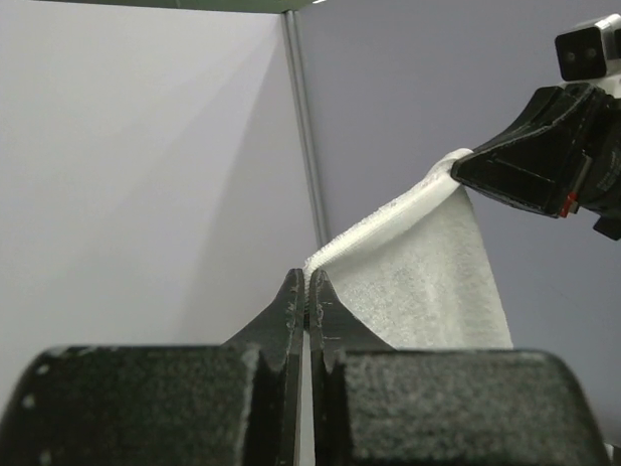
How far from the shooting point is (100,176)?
2.209 ft

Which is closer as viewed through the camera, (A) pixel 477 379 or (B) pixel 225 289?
(A) pixel 477 379

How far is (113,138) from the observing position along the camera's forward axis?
0.684 metres

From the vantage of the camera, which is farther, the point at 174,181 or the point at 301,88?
the point at 301,88

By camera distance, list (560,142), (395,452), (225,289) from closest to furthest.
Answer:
(395,452) < (560,142) < (225,289)

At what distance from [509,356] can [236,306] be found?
93.2cm

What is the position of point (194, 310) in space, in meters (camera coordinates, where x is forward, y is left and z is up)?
(0.840, 0.250, -0.164)

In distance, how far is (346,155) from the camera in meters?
0.987

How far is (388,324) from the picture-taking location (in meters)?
0.234

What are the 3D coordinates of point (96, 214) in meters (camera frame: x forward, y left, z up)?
(0.671, 0.368, 0.031)

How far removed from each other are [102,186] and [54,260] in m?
0.142

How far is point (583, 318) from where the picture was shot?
76.3 centimetres

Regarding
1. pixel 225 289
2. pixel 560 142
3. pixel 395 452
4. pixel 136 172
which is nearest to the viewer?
pixel 395 452

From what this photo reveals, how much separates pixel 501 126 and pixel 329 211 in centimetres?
47.9

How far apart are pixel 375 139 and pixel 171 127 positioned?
451 millimetres

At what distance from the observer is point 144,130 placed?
72.5 centimetres

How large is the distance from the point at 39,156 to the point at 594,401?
1.110 meters

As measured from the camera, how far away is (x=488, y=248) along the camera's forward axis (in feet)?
2.751

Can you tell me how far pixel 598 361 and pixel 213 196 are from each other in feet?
2.781

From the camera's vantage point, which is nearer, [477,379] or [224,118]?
[477,379]

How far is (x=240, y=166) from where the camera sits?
900 mm

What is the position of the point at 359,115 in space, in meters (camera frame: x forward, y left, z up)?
(0.931, -0.113, 0.279)

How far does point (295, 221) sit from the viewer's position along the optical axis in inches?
41.68
